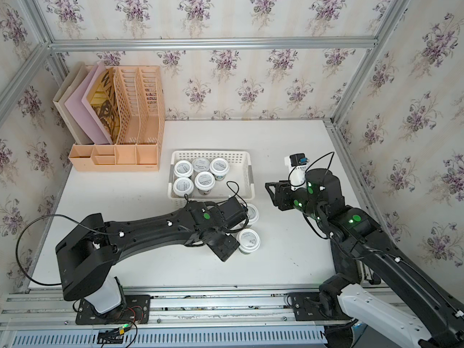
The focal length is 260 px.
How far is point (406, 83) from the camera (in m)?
0.89
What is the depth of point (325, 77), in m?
1.12
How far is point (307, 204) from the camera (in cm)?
62.6
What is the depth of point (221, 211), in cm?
62.4
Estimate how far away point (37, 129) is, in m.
0.93
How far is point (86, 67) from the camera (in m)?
1.04
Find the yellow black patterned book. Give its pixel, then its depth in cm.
(102, 99), 99.5 cm
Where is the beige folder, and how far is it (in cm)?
(78, 74), 95.5 cm
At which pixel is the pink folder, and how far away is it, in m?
(77, 102), 0.885 m
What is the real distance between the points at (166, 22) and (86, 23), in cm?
27.9
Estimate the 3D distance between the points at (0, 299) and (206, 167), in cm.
72.5
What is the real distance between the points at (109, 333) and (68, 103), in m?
0.69
